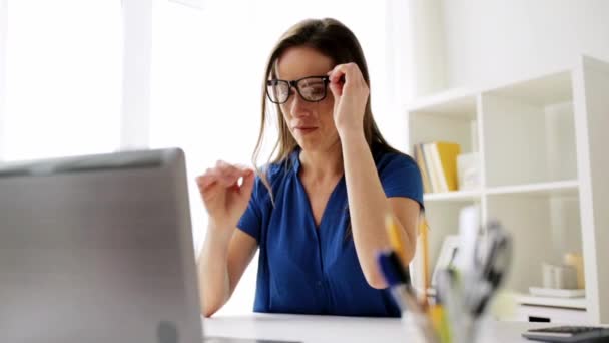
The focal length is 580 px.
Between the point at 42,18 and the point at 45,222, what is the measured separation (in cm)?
206

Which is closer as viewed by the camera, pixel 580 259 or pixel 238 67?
pixel 580 259

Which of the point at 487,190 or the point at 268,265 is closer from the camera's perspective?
the point at 268,265

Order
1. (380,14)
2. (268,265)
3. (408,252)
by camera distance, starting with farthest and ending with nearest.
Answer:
(380,14), (268,265), (408,252)

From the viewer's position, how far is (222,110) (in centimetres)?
300

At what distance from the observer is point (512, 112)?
8.57 ft

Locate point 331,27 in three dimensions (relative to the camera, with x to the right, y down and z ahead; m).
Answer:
(0.07, -0.38, 1.52)

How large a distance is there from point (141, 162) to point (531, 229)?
7.65 ft

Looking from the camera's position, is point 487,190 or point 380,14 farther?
point 380,14

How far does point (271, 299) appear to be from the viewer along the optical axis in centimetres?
150

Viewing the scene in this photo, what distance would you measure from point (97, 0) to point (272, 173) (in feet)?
4.90

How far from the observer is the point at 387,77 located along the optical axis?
3363mm

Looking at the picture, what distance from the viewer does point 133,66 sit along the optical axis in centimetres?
266

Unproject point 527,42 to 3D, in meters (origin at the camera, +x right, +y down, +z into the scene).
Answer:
(1.08, -0.62, 2.79)

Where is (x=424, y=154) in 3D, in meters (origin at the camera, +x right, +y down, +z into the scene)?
(0.59, -0.08, 2.83)

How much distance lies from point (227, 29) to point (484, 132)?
4.66 ft

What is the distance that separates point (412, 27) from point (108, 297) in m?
2.87

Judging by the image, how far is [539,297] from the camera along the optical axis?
2271mm

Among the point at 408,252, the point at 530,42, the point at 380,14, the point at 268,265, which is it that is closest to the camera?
the point at 408,252

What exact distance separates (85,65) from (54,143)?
384 mm

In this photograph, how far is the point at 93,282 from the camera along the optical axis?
24.7 inches

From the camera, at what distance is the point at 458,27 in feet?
10.3

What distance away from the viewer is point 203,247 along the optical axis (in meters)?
1.35
